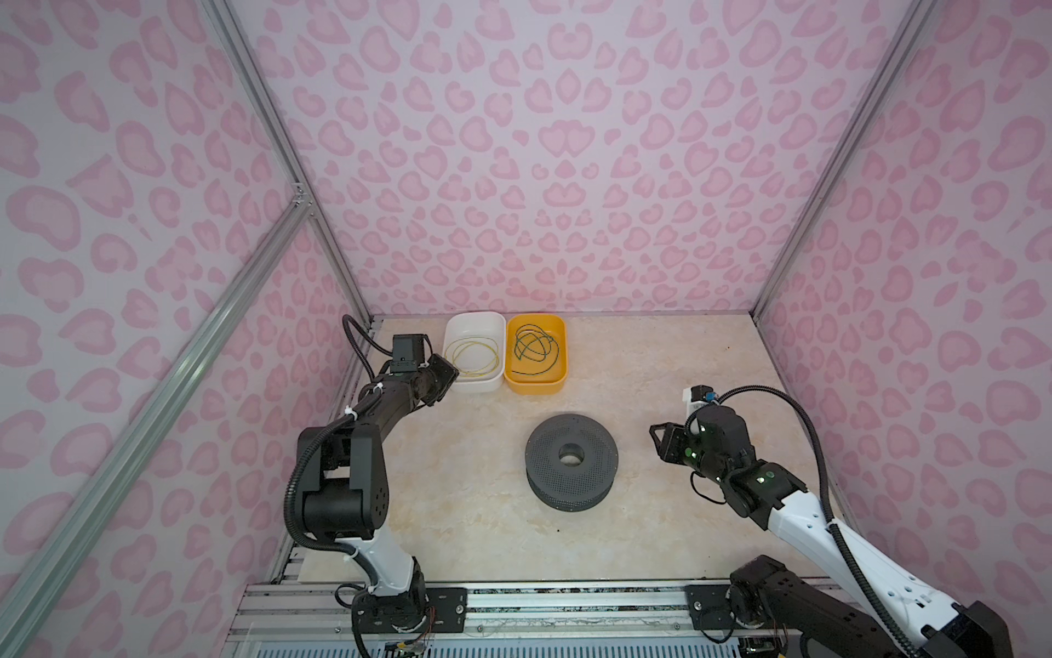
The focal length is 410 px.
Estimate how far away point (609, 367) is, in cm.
111.7
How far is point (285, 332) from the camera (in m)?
0.91
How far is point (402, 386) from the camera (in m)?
0.67
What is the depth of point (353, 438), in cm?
49.4
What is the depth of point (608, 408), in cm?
103.0
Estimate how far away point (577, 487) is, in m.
0.83
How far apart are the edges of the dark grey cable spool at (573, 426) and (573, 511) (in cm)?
17.9
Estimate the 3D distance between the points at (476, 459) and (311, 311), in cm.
54.6
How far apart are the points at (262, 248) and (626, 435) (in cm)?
87.5
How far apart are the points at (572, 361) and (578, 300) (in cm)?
20.9
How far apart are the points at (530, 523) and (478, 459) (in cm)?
18.9
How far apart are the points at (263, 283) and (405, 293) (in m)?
0.45
